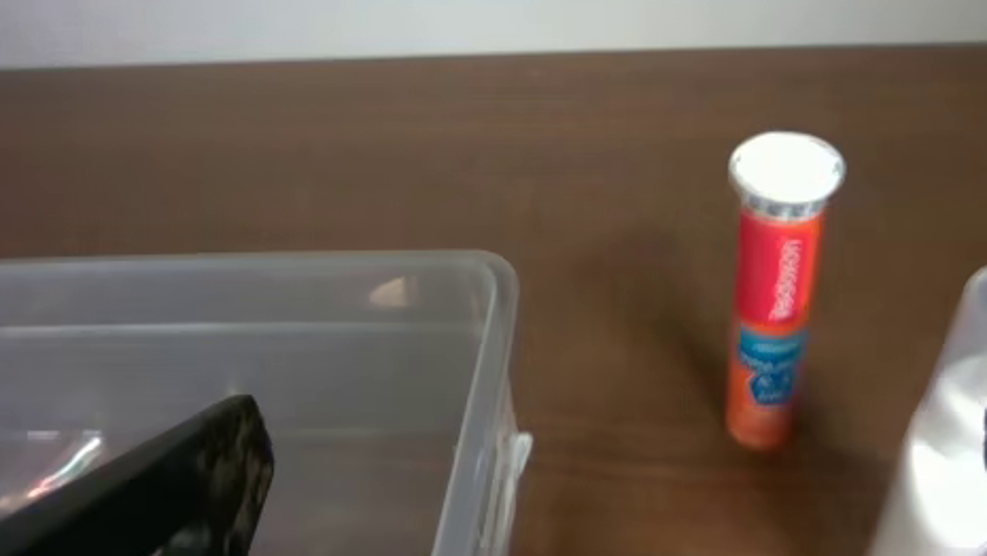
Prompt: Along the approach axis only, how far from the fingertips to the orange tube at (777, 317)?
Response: 5 in.

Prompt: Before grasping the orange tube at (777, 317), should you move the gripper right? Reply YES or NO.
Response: YES

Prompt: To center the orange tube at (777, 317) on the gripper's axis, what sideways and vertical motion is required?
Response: 2 in to the right and 3 in down.

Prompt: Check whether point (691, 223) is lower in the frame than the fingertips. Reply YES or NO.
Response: NO.

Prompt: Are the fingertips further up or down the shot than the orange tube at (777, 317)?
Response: Down.

